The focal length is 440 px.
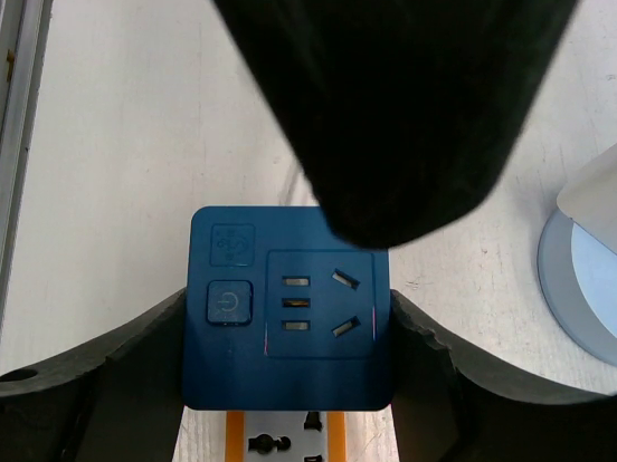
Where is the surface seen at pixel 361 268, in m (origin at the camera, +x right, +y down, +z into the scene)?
(0.015, 0.011, 0.127)

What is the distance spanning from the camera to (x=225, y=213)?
5.17 inches

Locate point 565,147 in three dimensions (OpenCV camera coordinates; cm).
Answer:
(15.2, -4.9, 25.9)

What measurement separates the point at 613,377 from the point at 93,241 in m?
0.276

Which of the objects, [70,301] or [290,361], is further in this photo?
[70,301]

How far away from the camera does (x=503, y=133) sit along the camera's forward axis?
0.103ft

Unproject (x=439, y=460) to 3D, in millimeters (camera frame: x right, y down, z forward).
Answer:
(26, 45, 83)

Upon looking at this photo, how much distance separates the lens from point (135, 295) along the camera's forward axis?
0.711ft

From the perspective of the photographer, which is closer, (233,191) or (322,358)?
(322,358)

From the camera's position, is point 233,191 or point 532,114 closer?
point 233,191

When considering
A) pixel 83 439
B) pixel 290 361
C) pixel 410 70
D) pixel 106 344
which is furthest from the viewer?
pixel 290 361

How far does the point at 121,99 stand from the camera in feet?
0.820

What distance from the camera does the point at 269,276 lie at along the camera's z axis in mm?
126

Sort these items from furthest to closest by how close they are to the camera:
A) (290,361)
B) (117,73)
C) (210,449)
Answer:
(117,73) → (210,449) → (290,361)

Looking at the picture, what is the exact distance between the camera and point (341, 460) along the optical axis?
0.170 meters

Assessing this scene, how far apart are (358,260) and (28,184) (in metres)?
0.196

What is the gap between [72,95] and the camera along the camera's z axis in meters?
0.249

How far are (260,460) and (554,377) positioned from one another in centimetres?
15.4

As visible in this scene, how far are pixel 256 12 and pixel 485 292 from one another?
22.6cm

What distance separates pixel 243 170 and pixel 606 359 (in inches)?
8.34

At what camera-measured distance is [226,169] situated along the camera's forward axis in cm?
24.1

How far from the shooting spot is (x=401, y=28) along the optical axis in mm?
29

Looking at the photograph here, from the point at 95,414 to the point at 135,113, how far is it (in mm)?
208
